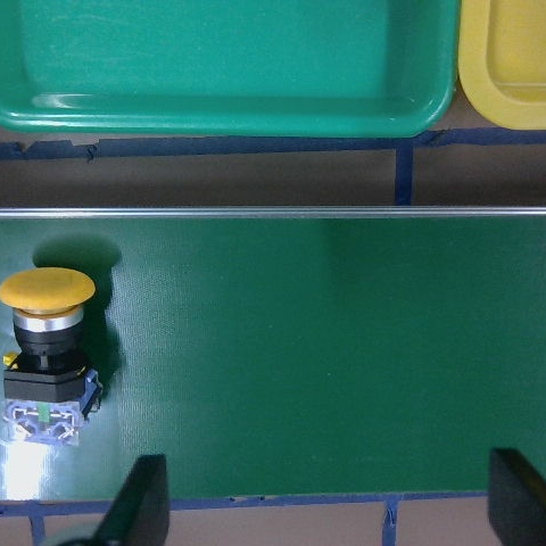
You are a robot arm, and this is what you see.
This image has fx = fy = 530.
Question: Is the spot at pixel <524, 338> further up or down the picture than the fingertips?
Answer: up

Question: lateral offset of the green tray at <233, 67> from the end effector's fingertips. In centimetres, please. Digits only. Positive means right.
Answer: -4.1

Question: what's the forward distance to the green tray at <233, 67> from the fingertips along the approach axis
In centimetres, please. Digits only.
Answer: 14.3

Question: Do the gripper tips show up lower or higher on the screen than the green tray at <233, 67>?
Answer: lower

